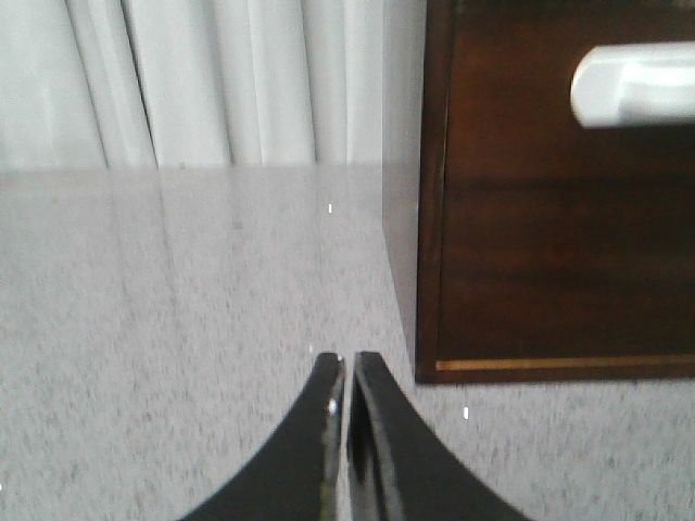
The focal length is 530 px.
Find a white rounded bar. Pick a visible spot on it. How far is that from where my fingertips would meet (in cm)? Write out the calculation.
Where the fingertips would meet: at (346, 390), depth: about 11.6 cm
White rounded bar: at (635, 81), depth: about 23.7 cm
Ahead = object depth - fingertip depth = 23.7 - 11.6 = 12.1 cm
Right of the fingertips: about 12.6 cm
Down from the fingertips: about -10.2 cm
Straight-line distance = sqrt(ahead^2 + right^2 + down^2) = sqrt(12.1^2 + 12.6^2 + (-10.2)^2) = 20.2 cm
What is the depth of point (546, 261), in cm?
28.5
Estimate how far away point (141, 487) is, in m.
0.256
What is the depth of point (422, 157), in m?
0.262
